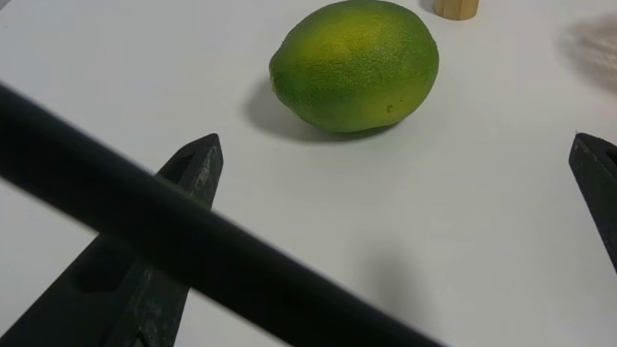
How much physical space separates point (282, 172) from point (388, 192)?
0.172 ft

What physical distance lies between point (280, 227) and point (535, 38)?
219mm

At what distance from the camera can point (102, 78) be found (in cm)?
29.6

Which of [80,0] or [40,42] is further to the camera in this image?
[80,0]

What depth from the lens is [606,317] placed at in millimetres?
173

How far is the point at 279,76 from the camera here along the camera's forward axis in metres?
0.226

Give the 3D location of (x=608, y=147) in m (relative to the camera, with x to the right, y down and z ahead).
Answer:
(0.071, -0.006, 0.105)

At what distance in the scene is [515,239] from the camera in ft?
0.657

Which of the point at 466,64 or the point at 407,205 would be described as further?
the point at 466,64

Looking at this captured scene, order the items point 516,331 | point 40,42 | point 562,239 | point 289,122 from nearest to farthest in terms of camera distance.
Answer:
point 516,331
point 562,239
point 289,122
point 40,42

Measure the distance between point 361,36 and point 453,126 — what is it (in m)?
0.076

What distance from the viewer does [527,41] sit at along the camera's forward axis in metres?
0.302

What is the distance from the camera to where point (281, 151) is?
245 millimetres

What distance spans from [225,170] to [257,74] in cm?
7.8

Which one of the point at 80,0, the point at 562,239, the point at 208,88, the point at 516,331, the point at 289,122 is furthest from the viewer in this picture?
the point at 80,0

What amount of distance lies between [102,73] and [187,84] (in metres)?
0.055

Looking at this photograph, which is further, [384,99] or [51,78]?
[51,78]

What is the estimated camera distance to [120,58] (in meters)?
0.310

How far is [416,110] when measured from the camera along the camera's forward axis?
0.261m

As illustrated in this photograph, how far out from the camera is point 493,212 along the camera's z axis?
0.692 feet

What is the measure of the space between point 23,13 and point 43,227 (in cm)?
20.8

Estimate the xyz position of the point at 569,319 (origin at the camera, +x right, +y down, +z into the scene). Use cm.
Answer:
(10.0, 5.6, 17.4)

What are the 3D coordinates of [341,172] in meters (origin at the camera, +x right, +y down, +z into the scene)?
(0.017, -0.001, 0.233)
